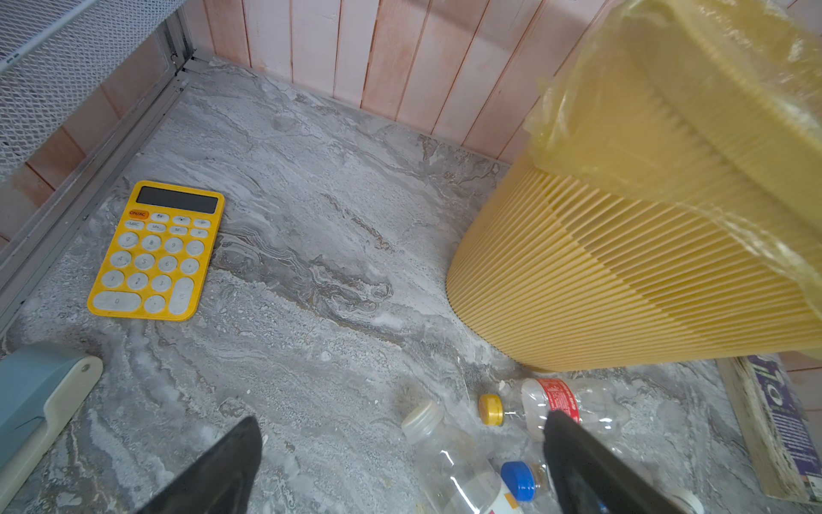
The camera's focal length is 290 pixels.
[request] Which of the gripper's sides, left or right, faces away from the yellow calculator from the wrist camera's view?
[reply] Right.
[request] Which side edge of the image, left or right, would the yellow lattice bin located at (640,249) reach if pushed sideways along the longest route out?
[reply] Left.
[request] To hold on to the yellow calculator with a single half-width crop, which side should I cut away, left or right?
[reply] Right.
